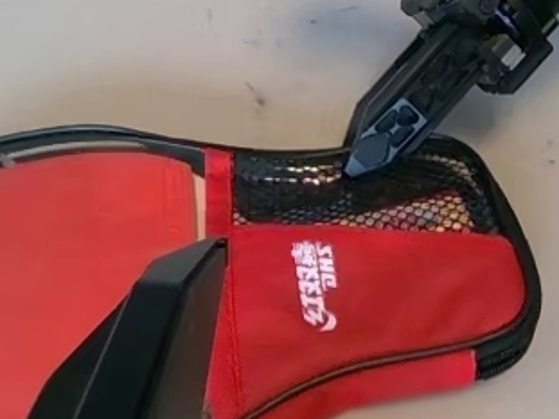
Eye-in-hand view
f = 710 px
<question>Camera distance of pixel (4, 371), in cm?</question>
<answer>26.3 cm</answer>
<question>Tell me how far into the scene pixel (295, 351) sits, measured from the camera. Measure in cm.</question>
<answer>25.1 cm</answer>
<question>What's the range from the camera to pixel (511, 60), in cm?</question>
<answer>29.9 cm</answer>
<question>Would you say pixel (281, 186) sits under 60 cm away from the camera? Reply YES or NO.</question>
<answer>YES</answer>
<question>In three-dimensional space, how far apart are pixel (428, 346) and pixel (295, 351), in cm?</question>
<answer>4.7 cm</answer>
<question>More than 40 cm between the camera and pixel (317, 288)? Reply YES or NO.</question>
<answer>NO</answer>
